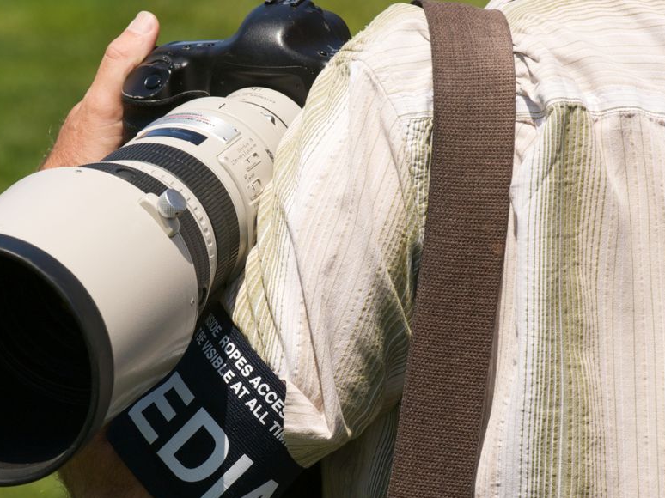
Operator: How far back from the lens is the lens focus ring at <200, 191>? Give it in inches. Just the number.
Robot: 45.6
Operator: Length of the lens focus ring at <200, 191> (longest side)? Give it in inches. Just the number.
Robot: 3.6
